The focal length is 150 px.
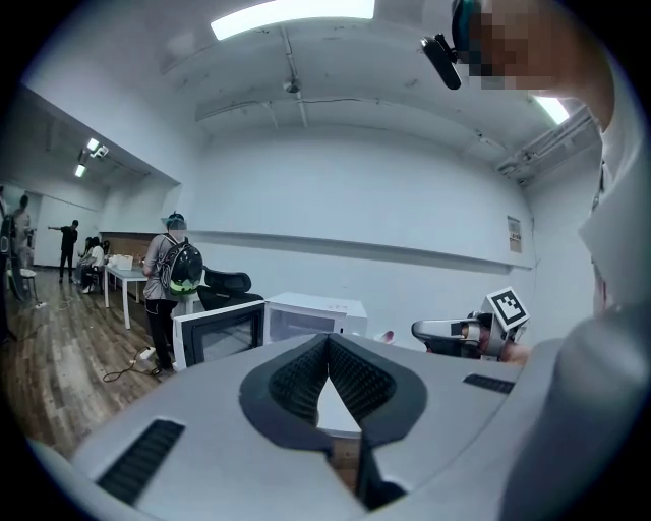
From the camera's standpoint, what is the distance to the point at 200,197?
1.765m

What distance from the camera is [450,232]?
148.7cm

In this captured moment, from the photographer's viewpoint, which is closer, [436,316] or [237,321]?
[237,321]

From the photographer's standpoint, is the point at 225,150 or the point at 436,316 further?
the point at 225,150

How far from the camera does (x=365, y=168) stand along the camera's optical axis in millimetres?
1614

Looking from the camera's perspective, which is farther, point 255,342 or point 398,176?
point 398,176

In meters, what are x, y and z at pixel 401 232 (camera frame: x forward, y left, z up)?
(1.534, -0.823, 0.297)

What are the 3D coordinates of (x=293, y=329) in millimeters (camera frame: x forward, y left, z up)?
(826, 175, -394)

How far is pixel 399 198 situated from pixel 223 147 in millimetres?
2626

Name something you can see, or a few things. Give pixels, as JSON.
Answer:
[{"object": "microwave", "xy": [306, 319]}]

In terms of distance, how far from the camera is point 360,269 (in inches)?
66.02

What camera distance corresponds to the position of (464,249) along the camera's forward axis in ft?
4.784

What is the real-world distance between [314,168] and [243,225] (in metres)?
1.078

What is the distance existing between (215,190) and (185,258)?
50.49 inches

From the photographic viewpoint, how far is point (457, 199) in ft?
4.925

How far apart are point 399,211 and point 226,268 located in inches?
86.50

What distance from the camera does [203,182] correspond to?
70.02 inches

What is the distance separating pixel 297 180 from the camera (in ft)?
5.464
